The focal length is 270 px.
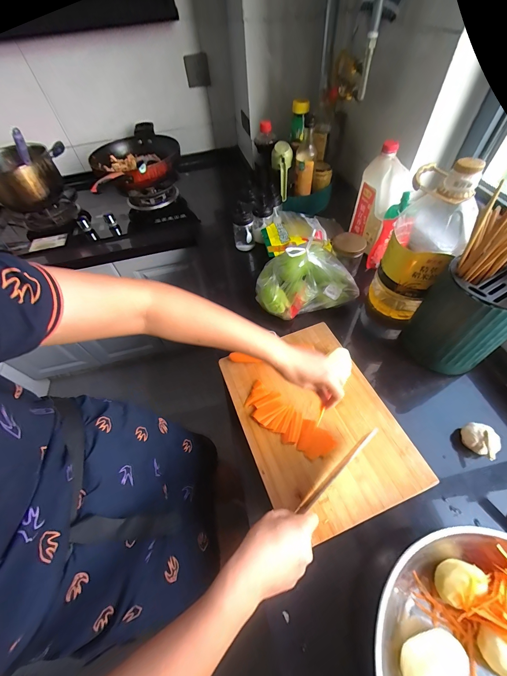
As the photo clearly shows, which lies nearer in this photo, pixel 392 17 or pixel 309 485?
pixel 309 485

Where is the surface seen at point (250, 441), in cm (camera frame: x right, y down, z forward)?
(-0.5, 19.3, 50.0)

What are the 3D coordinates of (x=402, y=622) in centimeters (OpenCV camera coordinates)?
(20.4, 39.0, 36.7)

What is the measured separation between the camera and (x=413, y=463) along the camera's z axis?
0.462 meters

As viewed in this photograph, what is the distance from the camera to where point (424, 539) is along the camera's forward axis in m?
0.365

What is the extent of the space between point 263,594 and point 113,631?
28.0 cm

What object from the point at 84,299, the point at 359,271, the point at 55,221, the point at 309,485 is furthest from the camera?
the point at 55,221

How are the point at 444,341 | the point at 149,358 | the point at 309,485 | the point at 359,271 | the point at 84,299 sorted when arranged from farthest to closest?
the point at 149,358 > the point at 359,271 > the point at 444,341 > the point at 309,485 > the point at 84,299

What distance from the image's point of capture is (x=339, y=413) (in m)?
0.524

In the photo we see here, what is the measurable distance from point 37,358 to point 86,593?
3.695 ft

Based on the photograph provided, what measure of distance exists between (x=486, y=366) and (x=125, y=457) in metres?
0.731

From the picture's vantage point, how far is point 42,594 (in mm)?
277

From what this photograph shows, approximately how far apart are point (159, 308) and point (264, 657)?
5.648 ft

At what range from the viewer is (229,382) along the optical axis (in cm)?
56.6

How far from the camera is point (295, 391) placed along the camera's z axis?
1.760 ft

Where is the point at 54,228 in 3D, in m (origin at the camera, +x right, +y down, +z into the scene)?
(-0.688, -0.379, 0.926)

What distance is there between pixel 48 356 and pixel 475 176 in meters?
1.506

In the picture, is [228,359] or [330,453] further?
[228,359]

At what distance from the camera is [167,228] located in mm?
898

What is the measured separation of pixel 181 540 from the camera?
49.7 centimetres

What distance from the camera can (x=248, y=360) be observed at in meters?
0.586

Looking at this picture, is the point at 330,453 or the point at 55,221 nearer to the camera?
the point at 330,453

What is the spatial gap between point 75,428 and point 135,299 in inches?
8.72
